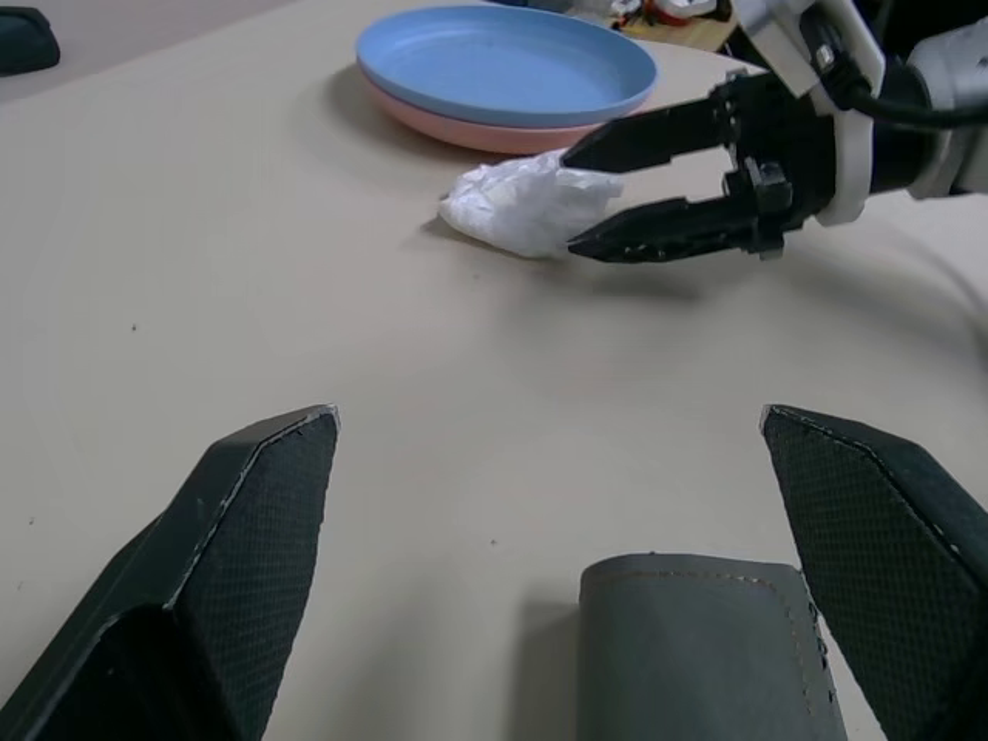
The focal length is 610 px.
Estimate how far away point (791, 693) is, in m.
0.135
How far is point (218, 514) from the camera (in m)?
0.064
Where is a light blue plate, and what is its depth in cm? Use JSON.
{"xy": [496, 65], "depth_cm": 44.0}
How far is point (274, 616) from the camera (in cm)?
7.3
